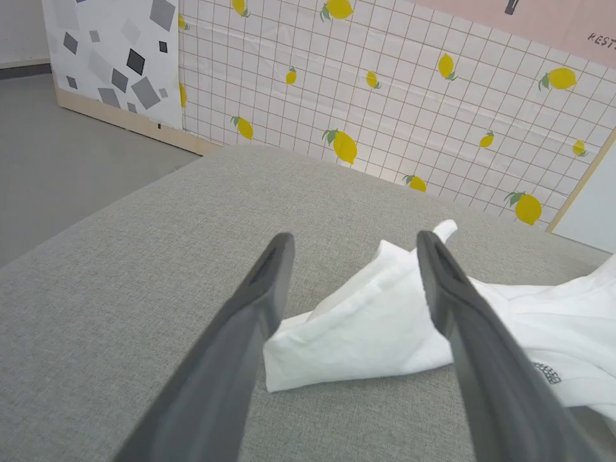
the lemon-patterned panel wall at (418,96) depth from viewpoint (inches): 32.1
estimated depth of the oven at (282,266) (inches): Oven not found.
